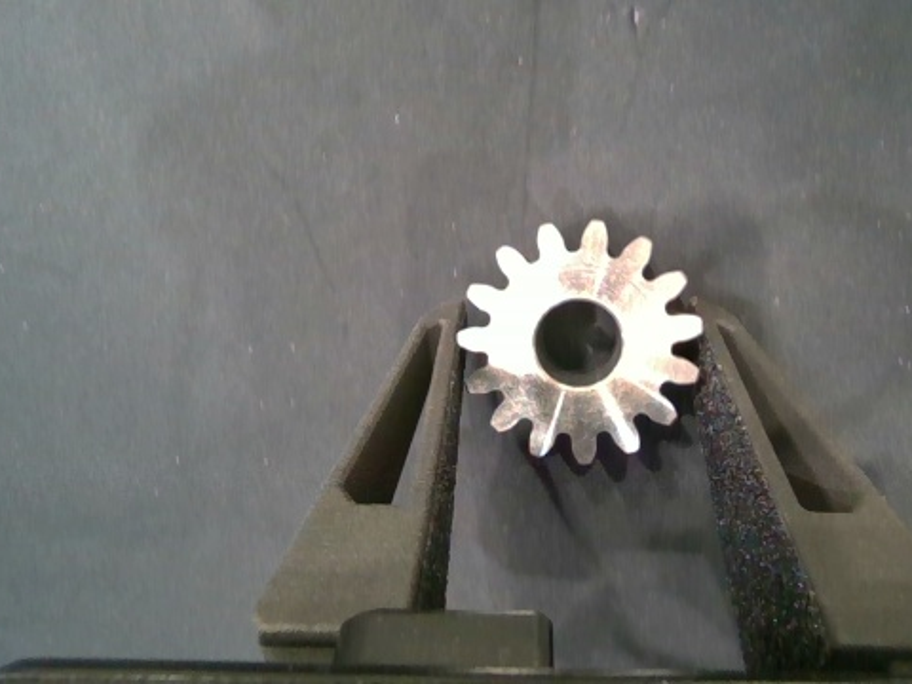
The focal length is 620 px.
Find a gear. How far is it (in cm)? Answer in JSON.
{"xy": [580, 335], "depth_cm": 12.5}
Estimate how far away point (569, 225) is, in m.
0.128
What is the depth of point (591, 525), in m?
0.135
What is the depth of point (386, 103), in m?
0.130
